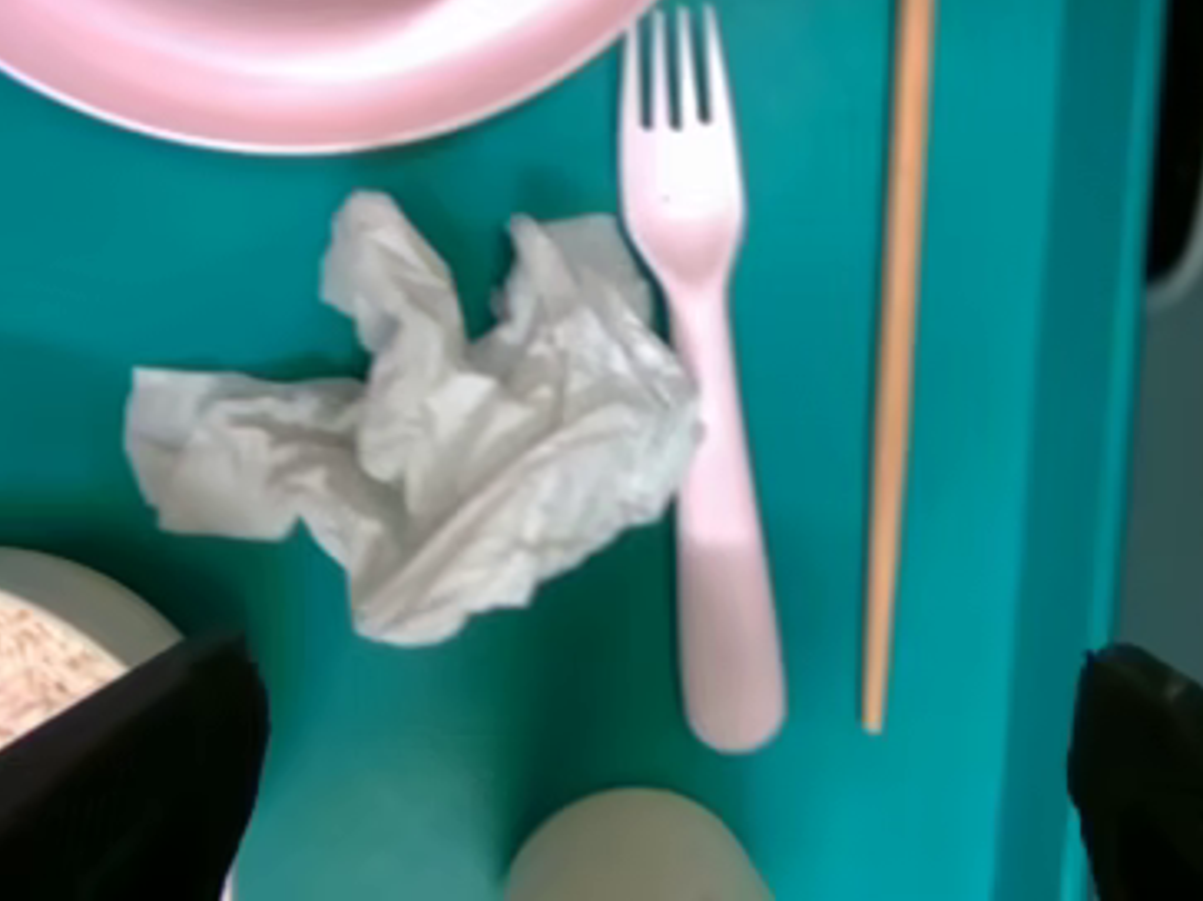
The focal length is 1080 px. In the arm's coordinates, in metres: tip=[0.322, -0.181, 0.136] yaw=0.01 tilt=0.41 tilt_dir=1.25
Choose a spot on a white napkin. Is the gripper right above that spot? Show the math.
White napkin: at (465, 472)
Spot straight below the gripper: (589, 461)
Error right in the image ~ -0.021 m
Error up in the image ~ -0.002 m
Image right, in the arm's axes = (cos(yaw), sin(yaw)) = (cos(0.01), sin(0.01)) = (1.000, 0.010)
Image up, in the arm's axes = (-sin(yaw), cos(yaw)) = (-0.010, 1.000)
Move = error right * image right + error up * image up = -0.021 * (1.000, 0.010) + (-0.002) * (-0.010, 1.000) = (-0.021, -0.002) m
Goal = tip + move = (0.322, -0.181) + (-0.021, -0.002) = (0.301, -0.183) m
Distance to move = sqrt((-0.021)**2 + (-0.002)**2) = 0.021 m
Lined up (within 0.02 m)? 0.021 >= 0.02, so no
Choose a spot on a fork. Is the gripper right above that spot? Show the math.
Fork: at (681, 167)
Spot straight below the gripper: (589, 461)
Error right in the image ~ 0.021 m
Error up in the image ~ 0.055 m
Image right, in the arm's axes = (cos(yaw), sin(yaw)) = (cos(0.01), sin(0.01)) = (1.000, 0.010)
Image up, in the arm's axes = (-sin(yaw), cos(yaw)) = (-0.010, 1.000)
Move = error right * image right + error up * image up = 0.021 * (1.000, 0.010) + 0.055 * (-0.010, 1.000) = (0.020, 0.055) m
Goal = tip + move = (0.322, -0.181) + (0.020, 0.055) = (0.342, -0.126) m
Distance to move = sqrt(0.020**2 + 0.055**2) = 0.059 m
Lined up (within 0.02 m)? 0.059 >= 0.02, so no
